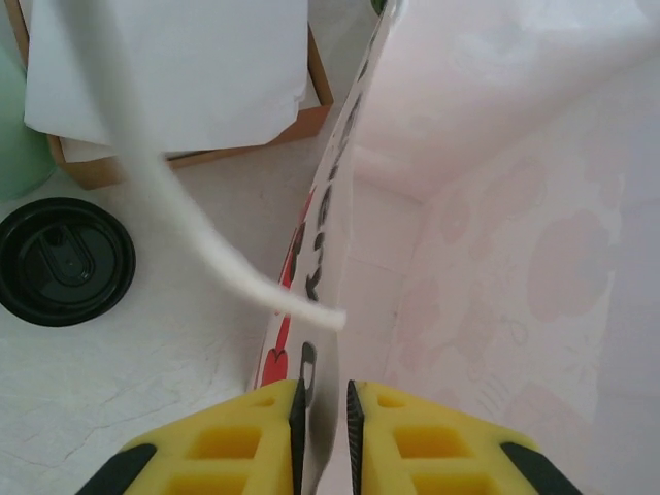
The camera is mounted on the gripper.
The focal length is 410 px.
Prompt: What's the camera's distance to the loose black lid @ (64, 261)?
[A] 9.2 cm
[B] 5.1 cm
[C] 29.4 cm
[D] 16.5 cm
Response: [C]

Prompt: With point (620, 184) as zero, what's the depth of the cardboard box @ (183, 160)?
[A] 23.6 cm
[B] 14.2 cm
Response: [B]

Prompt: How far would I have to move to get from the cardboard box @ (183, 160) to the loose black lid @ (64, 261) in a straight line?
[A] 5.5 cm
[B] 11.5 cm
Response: [B]

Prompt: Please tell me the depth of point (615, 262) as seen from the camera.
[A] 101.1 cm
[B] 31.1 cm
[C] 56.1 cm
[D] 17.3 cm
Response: [D]

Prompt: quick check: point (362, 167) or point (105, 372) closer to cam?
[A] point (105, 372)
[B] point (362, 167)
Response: [A]

